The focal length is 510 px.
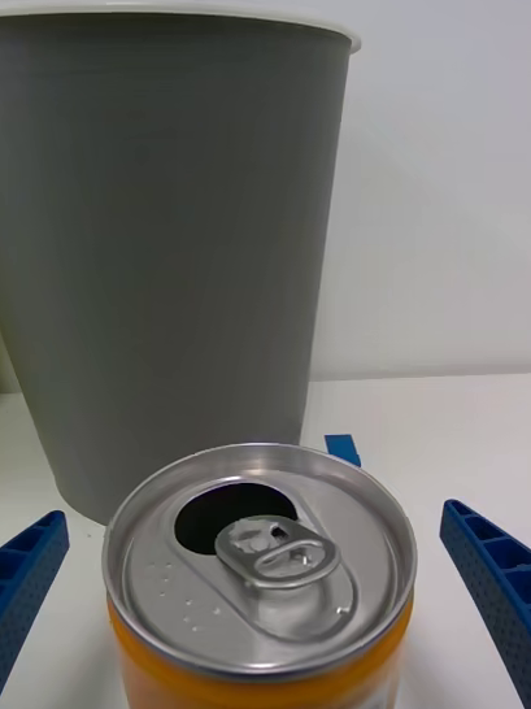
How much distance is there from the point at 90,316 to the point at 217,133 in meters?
0.088

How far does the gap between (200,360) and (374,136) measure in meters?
0.225

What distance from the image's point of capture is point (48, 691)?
0.617ft

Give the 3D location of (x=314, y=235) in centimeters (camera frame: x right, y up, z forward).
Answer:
(2.3, 5.5, 23.7)

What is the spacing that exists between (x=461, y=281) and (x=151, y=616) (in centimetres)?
39.0

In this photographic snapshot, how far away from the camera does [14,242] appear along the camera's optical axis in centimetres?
19.9

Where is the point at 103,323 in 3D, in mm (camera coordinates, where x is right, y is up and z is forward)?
(-67, 13, 210)

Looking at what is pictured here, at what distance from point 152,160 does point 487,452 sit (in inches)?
10.80

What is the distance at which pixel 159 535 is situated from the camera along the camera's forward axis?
0.085 meters

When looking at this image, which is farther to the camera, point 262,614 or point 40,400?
point 40,400

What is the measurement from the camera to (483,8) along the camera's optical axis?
1.070ft

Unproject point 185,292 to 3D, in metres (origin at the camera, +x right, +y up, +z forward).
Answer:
(-0.033, 0.025, 0.207)

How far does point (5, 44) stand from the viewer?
0.520 ft

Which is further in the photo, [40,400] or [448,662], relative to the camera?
[40,400]

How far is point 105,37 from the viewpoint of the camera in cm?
15.7

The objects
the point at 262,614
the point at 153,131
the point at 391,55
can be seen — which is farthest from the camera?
the point at 391,55

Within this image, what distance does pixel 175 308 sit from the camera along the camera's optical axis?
21.0 cm

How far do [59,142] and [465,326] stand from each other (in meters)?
0.349

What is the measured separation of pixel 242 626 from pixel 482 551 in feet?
0.249

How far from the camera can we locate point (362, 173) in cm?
36.5

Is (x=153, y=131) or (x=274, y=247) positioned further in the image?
(x=274, y=247)

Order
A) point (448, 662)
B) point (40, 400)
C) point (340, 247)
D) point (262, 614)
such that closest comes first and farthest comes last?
1. point (262, 614)
2. point (448, 662)
3. point (40, 400)
4. point (340, 247)

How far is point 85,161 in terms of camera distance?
176mm
